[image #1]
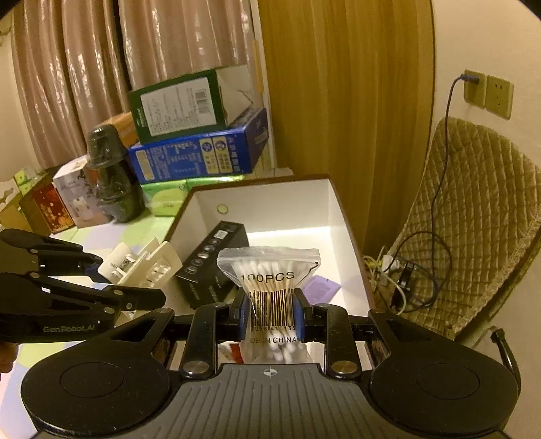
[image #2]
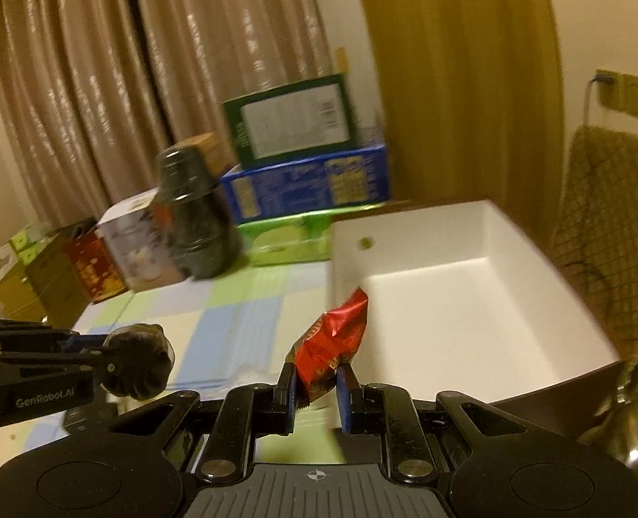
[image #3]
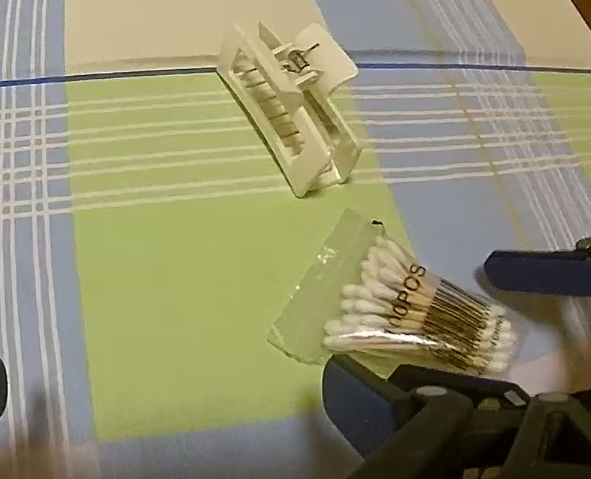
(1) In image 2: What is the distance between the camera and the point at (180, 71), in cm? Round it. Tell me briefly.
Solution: Somewhere near 129 cm.
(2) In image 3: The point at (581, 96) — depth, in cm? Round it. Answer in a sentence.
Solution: It's 35 cm away.
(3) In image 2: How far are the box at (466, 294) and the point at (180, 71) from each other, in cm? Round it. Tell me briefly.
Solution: Looks like 151 cm.
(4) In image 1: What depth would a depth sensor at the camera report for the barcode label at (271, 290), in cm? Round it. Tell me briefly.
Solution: Approximately 13 cm.
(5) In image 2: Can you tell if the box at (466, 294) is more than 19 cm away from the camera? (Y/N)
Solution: Y
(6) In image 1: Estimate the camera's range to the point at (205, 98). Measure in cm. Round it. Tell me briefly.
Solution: Roughly 40 cm.
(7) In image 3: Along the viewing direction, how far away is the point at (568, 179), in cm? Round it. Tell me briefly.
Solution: Estimated at 31 cm.
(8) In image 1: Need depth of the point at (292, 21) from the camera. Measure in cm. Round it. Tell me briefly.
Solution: Estimated at 45 cm.
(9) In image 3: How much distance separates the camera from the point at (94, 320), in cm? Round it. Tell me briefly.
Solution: Estimated at 20 cm.
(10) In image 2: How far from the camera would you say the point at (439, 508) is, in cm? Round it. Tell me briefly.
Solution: About 4 cm from the camera.
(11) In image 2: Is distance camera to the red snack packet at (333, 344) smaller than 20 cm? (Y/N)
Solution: Y
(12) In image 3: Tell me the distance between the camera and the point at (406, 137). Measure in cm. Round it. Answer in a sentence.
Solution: The point at (406, 137) sits about 28 cm away.
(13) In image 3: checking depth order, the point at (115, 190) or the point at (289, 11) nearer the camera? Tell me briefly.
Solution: The point at (115, 190), I think.
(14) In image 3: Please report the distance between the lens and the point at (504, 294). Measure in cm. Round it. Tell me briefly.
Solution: 26 cm, roughly.
